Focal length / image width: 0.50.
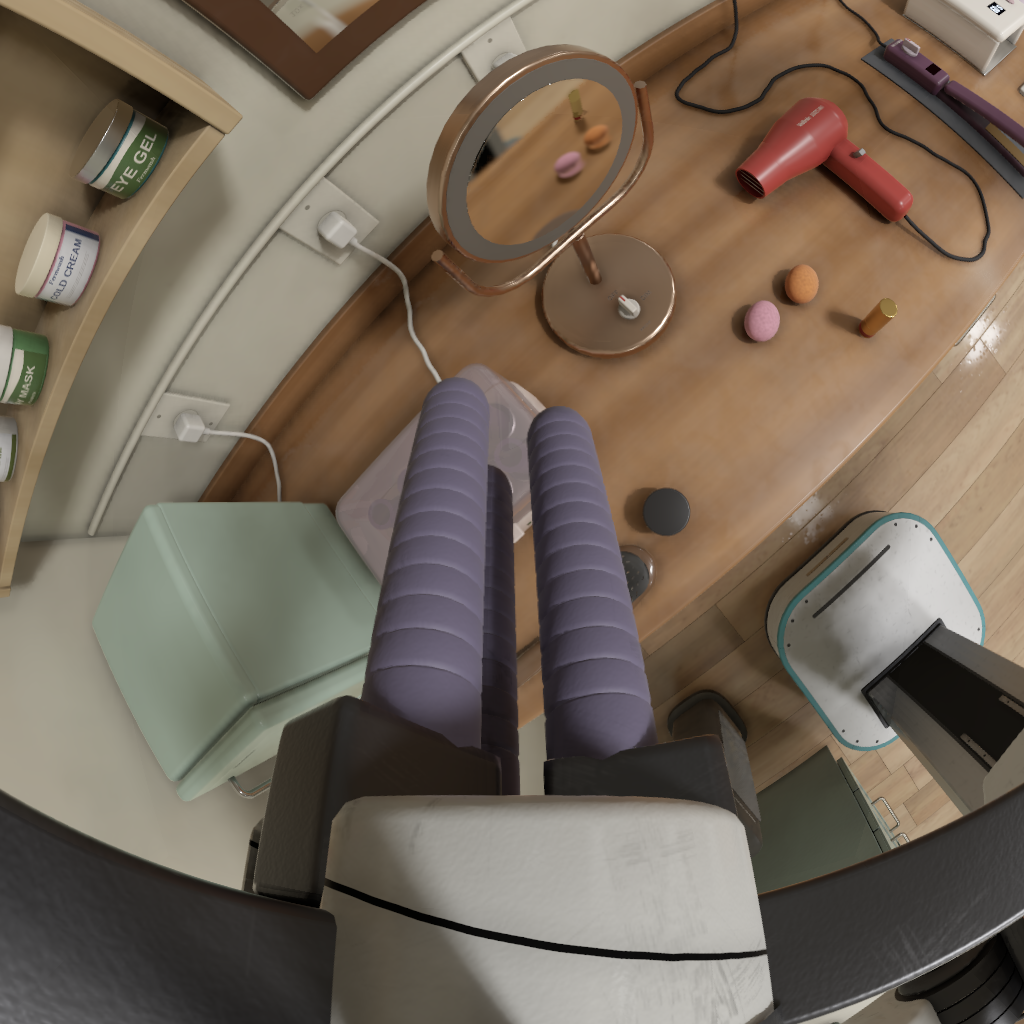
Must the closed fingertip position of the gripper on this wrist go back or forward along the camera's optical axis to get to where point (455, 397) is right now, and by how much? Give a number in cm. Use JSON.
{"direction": "back", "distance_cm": 2.6}

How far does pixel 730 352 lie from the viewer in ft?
1.66

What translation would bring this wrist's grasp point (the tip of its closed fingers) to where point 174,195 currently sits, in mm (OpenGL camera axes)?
(-216, 183, -94)

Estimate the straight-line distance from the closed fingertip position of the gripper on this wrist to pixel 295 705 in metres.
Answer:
0.37

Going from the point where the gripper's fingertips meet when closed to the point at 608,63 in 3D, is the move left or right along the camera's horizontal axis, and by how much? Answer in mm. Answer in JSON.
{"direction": "right", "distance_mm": 68}

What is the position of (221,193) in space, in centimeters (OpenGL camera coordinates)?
(-26.6, 29.2, -34.8)

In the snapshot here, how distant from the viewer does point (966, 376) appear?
3.411 ft

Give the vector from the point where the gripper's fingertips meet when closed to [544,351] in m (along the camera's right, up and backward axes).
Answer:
(0.041, 0.165, -0.434)

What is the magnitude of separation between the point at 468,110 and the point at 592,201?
17.9cm

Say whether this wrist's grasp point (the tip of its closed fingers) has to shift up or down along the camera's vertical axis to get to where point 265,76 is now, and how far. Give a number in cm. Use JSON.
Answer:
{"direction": "up", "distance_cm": 33.9}

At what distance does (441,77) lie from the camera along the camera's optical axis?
0.38 metres

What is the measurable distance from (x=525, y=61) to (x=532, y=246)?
176mm

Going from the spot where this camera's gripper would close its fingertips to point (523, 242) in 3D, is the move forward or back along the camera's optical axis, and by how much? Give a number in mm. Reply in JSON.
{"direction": "forward", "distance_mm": 237}

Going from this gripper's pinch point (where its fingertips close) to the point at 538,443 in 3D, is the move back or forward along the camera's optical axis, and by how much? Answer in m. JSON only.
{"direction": "back", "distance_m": 0.019}

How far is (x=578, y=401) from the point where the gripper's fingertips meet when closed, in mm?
442

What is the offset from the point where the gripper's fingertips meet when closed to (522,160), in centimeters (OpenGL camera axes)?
(1.1, 21.8, -15.2)

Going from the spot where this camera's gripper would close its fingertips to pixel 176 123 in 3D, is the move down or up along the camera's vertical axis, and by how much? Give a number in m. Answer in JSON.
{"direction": "up", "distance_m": 0.247}

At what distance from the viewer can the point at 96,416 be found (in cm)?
42.9

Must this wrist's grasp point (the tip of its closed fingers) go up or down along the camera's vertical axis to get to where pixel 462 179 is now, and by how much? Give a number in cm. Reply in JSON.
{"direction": "up", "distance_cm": 19.1}

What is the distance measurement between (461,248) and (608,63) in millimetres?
176
